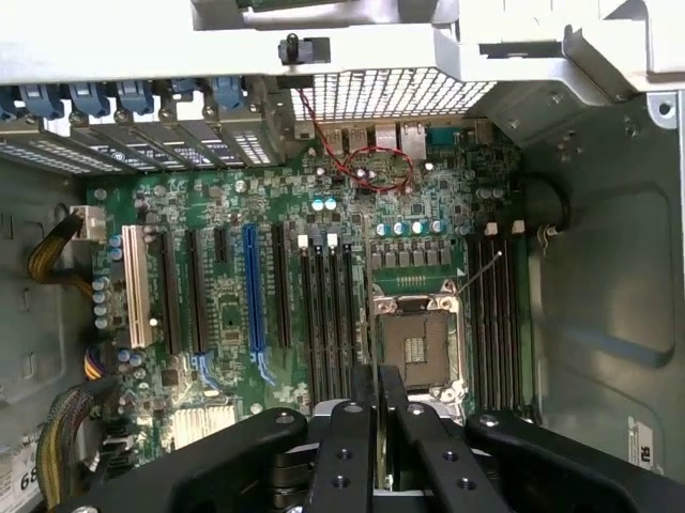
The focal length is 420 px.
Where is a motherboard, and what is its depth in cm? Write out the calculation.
Location: (246, 283)
Opposite edges: (95, 322), (521, 263)
Apparent size = √((521 - 95)² + (322 - 263)²) = 430 px
Actual size ≈ 31.7 cm
Distance = focal length × actual size / apparent size = 420 × 31.7 / 430 = 31.0 cm
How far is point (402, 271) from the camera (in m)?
0.319
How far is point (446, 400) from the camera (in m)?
0.319
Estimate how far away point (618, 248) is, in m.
0.223
